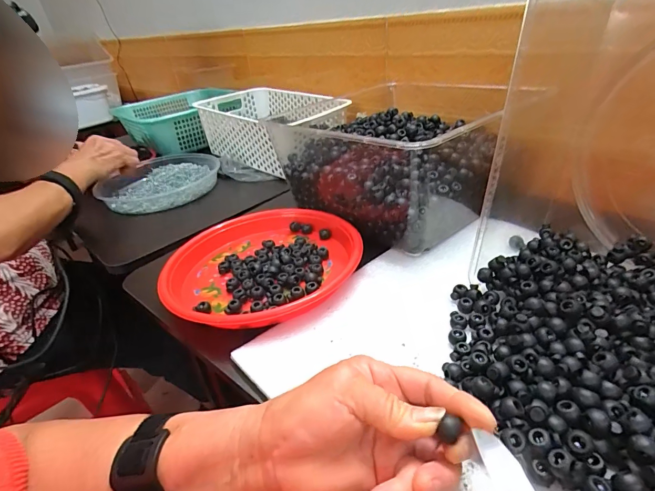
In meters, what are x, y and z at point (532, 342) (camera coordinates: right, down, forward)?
(0.165, 0.078, 0.306)

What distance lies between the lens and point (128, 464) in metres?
0.253

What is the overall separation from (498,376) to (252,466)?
0.603ft

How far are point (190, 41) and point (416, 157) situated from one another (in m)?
0.924

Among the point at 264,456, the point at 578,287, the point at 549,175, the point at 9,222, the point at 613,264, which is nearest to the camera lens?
the point at 264,456

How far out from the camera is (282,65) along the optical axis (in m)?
0.897

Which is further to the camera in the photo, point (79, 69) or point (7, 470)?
point (79, 69)

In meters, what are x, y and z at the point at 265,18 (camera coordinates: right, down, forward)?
(-0.162, -0.595, 0.996)

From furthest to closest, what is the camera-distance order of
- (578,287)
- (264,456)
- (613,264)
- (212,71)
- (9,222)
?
(212,71) > (9,222) > (613,264) > (578,287) > (264,456)

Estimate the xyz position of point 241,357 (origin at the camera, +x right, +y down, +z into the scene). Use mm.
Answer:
(-82, 107, 362)

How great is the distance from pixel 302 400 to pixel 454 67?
619 mm

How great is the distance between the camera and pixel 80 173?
676mm

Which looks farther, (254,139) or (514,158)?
(254,139)

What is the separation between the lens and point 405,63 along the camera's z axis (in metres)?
0.687

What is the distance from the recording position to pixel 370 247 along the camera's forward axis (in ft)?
1.649

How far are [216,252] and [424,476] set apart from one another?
1.298ft

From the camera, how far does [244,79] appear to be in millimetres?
1094

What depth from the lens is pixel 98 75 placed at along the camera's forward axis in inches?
57.83

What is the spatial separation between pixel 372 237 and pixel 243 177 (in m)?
0.361

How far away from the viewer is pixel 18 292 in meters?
0.682

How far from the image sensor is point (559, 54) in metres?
0.488

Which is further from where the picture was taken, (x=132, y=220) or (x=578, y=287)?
(x=132, y=220)

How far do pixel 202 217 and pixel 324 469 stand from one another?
55.0cm
